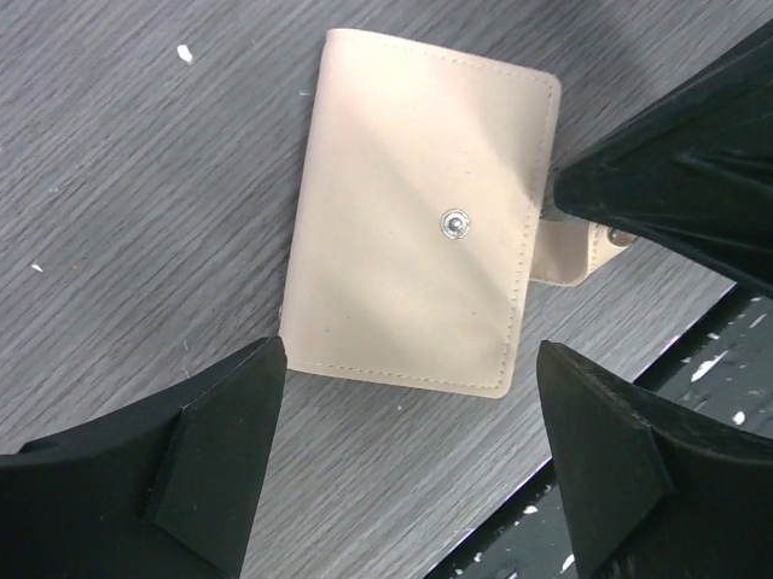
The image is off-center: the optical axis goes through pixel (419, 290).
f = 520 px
Query: What translation, in millimeters, carries the fingertip point onto the bare metal snap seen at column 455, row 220? Express it along the camera axes: x right, y up, z backward.
Result: (15, 41, -14)
